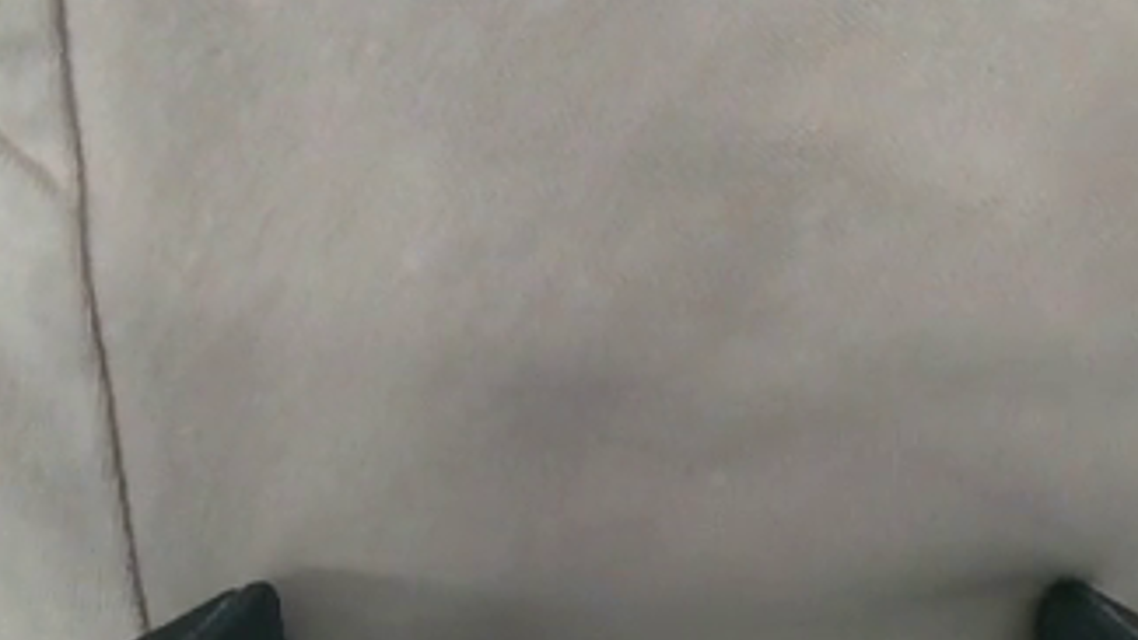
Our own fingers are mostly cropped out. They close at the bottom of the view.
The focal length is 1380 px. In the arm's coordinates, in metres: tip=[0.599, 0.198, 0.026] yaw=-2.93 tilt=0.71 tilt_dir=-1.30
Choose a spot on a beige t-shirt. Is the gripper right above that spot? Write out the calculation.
Beige t-shirt: pixel (660, 152)
Going straight down, the gripper lands at: (655, 617)
Gap right in the picture ~ 0.000 m
Gap up in the picture ~ 0.049 m
Picture right, in the arm's axes = (cos(yaw), sin(yaw)) = (cos(-2.93), sin(-2.93)) = (-0.978, -0.210)
Picture up, in the arm's axes = (-sin(yaw), cos(yaw)) = (0.210, -0.978)
Move = gap right * picture right + gap up * picture up = 0.000 * (-0.978, -0.210) + 0.049 * (0.210, -0.978) = (0.010, -0.048) m
New position = tip + move = (0.599, 0.198) + (0.010, -0.048) = (0.609, 0.150) m
Length of the move = sqrt(0.010**2 + (-0.048)**2) = 0.049 m
Lined up (within 0.02 m)? 0.049 >= 0.02, so no
